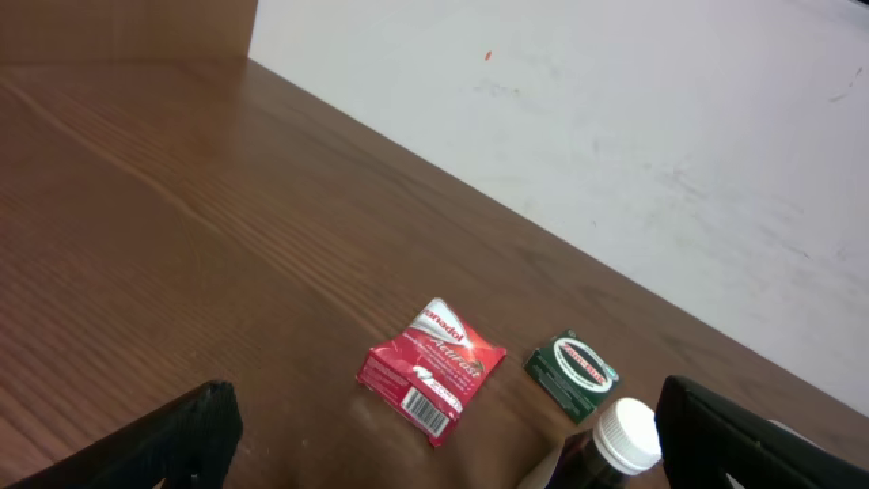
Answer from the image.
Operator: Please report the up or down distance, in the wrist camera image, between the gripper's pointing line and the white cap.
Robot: Roughly 95mm down.
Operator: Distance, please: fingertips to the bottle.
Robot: About 152mm straight-line.
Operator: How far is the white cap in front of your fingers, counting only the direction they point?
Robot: It's 73mm.
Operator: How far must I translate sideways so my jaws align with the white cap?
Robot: 86mm to the right to line up with the white cap.
